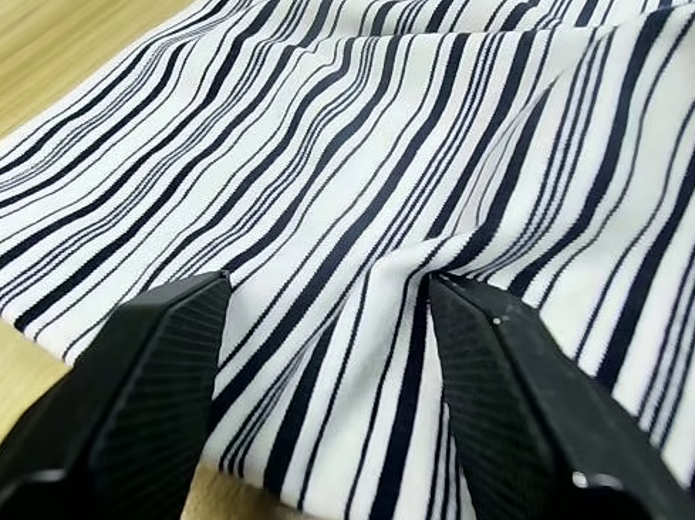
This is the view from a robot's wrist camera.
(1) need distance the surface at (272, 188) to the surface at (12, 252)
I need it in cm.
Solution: About 7.5 cm.
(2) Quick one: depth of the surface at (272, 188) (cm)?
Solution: About 12.2 cm.
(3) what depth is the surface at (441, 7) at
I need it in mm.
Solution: About 159 mm.
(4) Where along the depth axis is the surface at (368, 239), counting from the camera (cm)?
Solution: About 10.9 cm.
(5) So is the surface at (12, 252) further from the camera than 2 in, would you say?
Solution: Yes.
